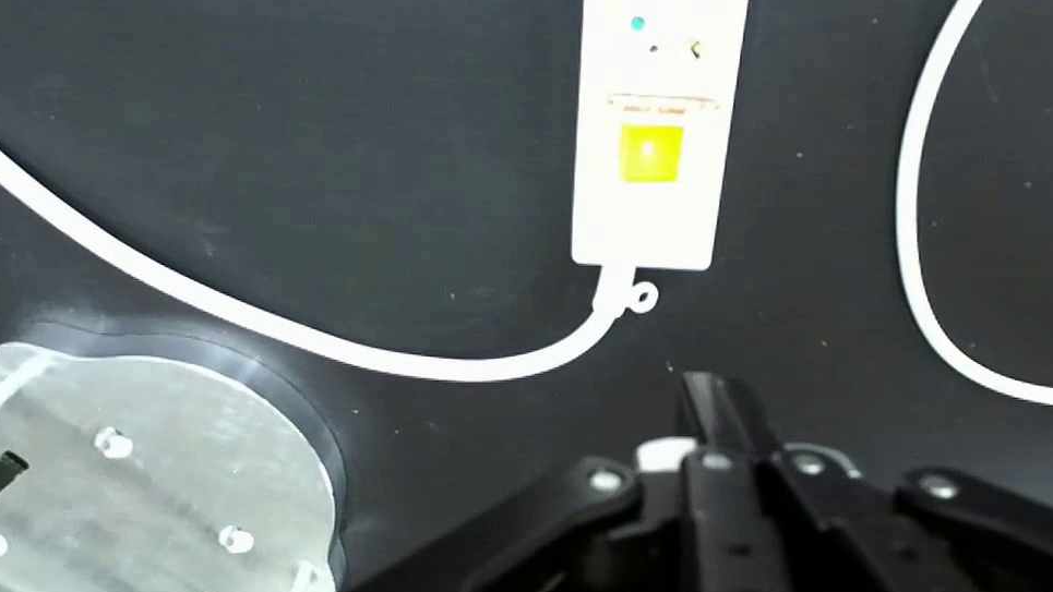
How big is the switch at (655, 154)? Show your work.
Actual size ≈ 2.0 cm
Edge pixels: (620, 153), (678, 155)
Size in pixels = sqrt((678 - 620)^2 + (155 - 153)^2) = 58 px
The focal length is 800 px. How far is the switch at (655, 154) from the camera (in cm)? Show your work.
Depth = focal length * actual size / size in pixels = 800 * 2.0 / 58 = 27.6 cm
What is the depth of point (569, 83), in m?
0.290
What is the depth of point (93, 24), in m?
0.287
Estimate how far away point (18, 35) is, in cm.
28.9
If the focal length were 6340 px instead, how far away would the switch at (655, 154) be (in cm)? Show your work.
Depth = focal length * actual size / size in pixels = 6340 * 2.0 / 58 = 218.6 cm
